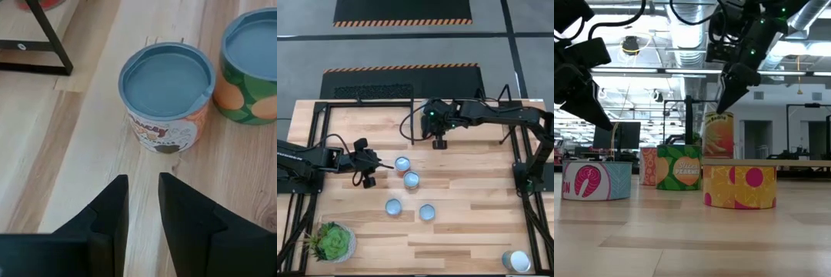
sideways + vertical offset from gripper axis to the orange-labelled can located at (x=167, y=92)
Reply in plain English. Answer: Getting the TCP in line with the orange-labelled can located at (x=167, y=92) takes 2.3 cm right and 2.8 cm up.
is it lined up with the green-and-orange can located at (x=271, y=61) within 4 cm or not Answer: No
